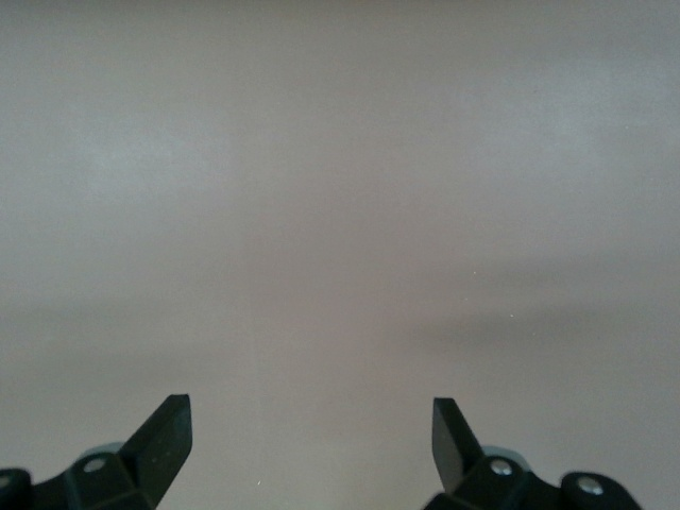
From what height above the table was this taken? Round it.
0.53m
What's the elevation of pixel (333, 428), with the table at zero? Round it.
0.00m
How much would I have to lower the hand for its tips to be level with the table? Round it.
0.38m
